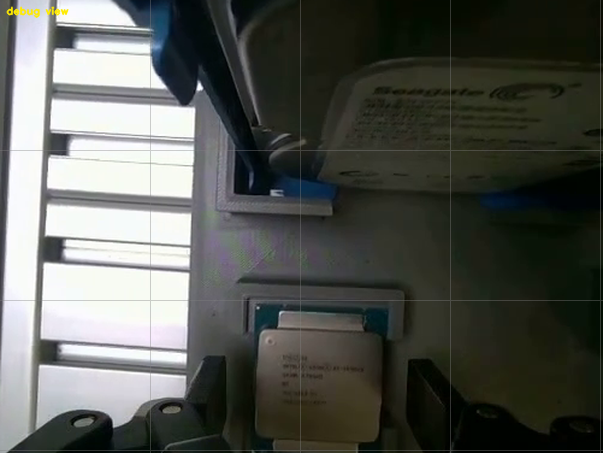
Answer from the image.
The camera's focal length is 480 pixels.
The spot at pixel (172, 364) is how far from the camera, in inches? 7.0
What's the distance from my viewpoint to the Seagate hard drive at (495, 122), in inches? 2.9
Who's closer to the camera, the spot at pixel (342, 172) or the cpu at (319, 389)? spot at pixel (342, 172)
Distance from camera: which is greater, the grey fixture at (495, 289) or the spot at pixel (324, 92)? grey fixture at (495, 289)
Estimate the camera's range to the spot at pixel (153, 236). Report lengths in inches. 7.0
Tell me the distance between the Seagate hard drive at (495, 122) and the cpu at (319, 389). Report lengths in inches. 4.4
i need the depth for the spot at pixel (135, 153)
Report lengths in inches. 7.0
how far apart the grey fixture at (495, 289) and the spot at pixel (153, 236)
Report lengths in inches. 5.0
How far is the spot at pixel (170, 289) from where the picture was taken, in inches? 7.0
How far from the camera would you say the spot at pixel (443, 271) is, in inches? 6.7
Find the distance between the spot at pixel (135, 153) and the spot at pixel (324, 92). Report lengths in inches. 5.3
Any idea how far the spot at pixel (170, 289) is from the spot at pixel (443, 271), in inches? 4.0
